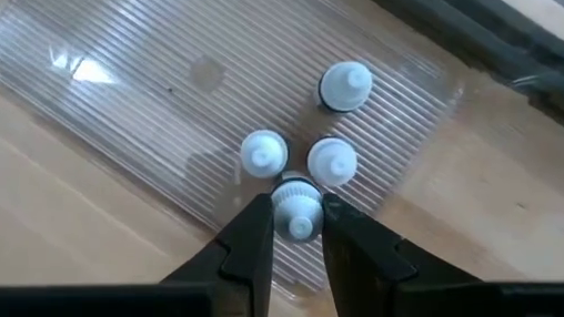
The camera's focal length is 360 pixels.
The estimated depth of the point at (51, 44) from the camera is 16.5cm.
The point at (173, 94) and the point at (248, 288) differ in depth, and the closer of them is the point at (248, 288).
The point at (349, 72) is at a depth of 15.0cm.
